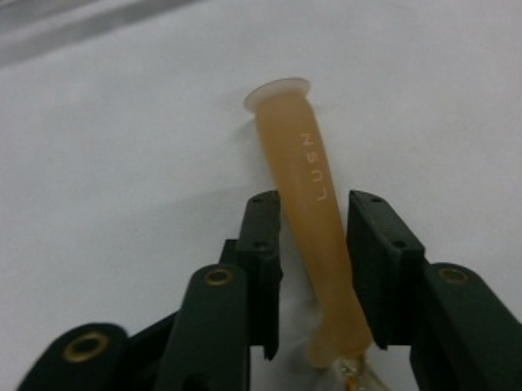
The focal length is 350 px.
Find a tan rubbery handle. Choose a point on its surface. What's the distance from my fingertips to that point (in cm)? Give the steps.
Where the fingertips would meet: at (317, 216), depth ~ 11.2 cm
Tan rubbery handle: at (279, 106), depth ~ 9.5 cm
Forward = object depth - fingertip depth = 9.5 - 11.2 = -1.7 cm
Right of the fingertips ~ -1.2 cm
Down from the fingertips ~ -3.1 cm
Total distance = sqrt(forward**2 + right**2 + down**2) = sqrt((-1.7)**2 + (-1.2)**2 + (-3.1)**2) = 3.7 cm
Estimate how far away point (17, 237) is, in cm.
10.9
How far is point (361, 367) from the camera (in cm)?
8.7
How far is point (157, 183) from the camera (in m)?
0.113
